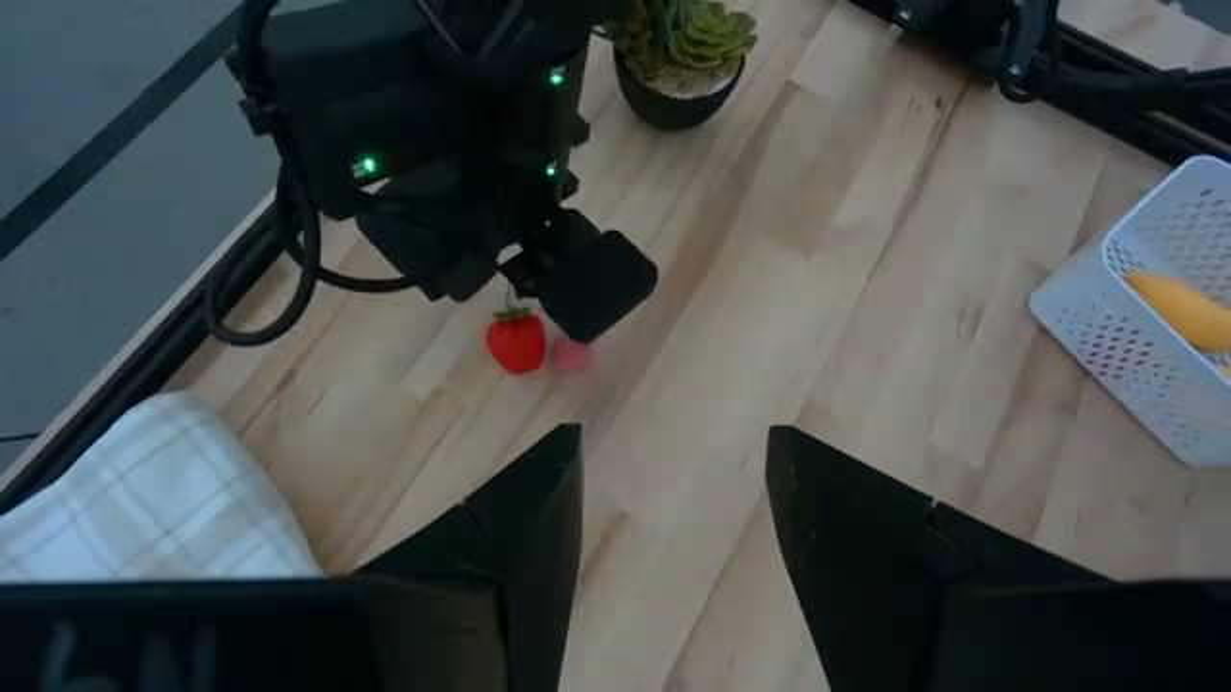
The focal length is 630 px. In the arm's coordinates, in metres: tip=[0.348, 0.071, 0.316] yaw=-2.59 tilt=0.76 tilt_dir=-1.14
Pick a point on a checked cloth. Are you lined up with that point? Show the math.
Checked cloth: pixel (135, 510)
Spot straight below the gripper: (585, 574)
Gap right in the picture ≈ -0.250 m
Gap up in the picture ≈ 0.028 m
Picture right, in the arm's axes = (cos(yaw), sin(yaw)) = (cos(-2.59), sin(-2.59)) = (-0.852, -0.524)
Picture up, in the arm's axes = (-sin(yaw), cos(yaw)) = (0.524, -0.852)
Move = gap right × picture right + gap up × picture up = -0.250 × (-0.852, -0.524) + 0.028 × (0.524, -0.852) = (0.228, 0.107) m
Target = tip + move = (0.348, 0.071) + (0.228, 0.107) = (0.576, 0.178) m
Distance to move = √(0.228² + 0.107²) = 0.252 m
Lined up (within 0.02 m)? 0.252 ≥ 0.02, so no
